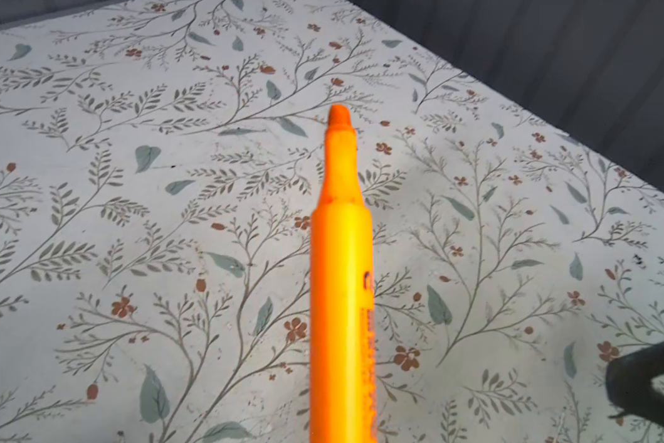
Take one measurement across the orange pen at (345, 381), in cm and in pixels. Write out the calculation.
Real span ≈ 1.4 cm
Edge pixels: (311, 381), (374, 381)
Apparent span = 374 - 311 = 63 px
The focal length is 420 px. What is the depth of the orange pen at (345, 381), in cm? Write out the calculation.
Distance = focal length × real span / apparent span = 420 × 1.4 / 63 = 9.3 cm
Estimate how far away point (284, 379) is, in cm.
25.5
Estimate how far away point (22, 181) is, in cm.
29.6
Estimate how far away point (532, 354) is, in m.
0.30
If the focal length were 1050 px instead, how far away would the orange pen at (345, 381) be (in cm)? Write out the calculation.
Distance = focal length × real span / apparent span = 1050 × 1.4 / 63 = 23.3 cm
